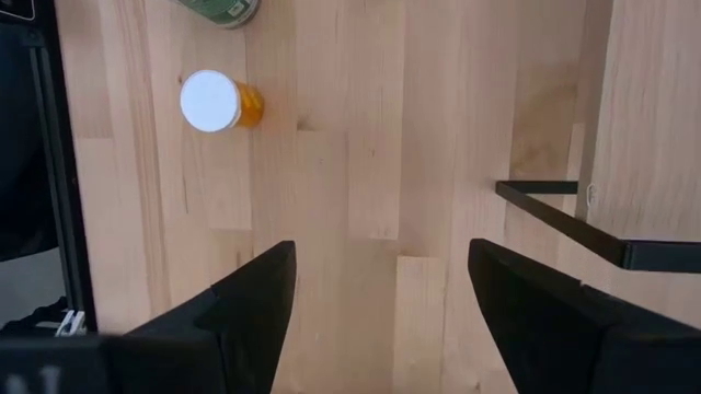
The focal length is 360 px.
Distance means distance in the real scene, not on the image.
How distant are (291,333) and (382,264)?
0.119 meters

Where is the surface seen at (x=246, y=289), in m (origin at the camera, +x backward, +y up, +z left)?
(-0.072, -0.019, 0.021)

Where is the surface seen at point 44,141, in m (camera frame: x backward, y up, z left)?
(-0.349, 0.055, 0.303)

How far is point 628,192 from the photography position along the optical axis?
0.160m

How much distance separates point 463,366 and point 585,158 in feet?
0.829

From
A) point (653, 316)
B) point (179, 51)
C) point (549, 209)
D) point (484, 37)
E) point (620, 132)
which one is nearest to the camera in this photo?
point (653, 316)

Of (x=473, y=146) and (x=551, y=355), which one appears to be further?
(x=473, y=146)

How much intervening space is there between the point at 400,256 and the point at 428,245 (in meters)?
0.028

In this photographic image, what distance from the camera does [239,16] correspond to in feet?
0.962

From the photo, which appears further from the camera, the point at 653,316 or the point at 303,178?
the point at 303,178

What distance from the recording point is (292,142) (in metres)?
0.324

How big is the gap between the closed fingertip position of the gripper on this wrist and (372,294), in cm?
24.4

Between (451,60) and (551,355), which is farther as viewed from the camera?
(451,60)

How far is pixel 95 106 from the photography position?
342 millimetres

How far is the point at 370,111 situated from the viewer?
1.020 ft

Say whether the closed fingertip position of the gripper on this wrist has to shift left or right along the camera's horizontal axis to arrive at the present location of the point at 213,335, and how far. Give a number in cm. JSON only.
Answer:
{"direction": "left", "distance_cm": 3.2}

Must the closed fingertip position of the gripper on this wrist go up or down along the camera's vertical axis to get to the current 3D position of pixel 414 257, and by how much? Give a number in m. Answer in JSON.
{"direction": "down", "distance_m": 0.037}

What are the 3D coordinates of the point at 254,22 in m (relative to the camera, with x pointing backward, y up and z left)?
(-0.310, 0.153, 0.083)

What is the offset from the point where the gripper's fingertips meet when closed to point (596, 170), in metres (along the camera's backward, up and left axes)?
(-0.052, 0.031, -0.102)

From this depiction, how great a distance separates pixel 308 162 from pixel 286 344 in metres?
0.187

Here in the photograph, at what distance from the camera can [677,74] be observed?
0.150 metres

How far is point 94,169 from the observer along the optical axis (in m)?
0.355

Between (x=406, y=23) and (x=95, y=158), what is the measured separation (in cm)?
32.4

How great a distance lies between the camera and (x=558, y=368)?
0.229 feet

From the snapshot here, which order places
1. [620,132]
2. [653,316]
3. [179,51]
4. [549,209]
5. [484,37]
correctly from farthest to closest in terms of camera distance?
[179,51] → [484,37] → [549,209] → [620,132] → [653,316]

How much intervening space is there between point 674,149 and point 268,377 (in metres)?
0.188

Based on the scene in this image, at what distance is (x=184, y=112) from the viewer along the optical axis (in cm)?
25.7
